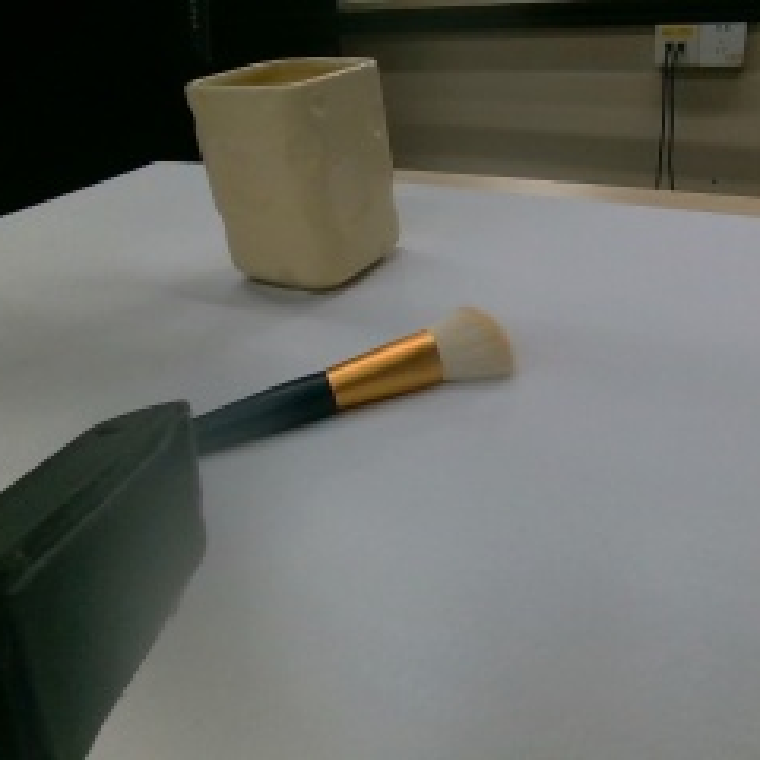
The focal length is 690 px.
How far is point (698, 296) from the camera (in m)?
0.340
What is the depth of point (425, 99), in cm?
165.7
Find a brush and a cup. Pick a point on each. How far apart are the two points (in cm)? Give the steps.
Brush: pixel (454, 353), depth: about 28.3 cm
Cup: pixel (292, 121), depth: about 32.6 cm
Difference across the image: about 13.6 cm
Depth difference = 32.6 - 28.3 = 4.3 cm
Distance = sqrt(difference across the image^2 + depth difference^2) = sqrt(13.6^2 + 4.3^2) = 14.3 cm
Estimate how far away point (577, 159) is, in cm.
156.5
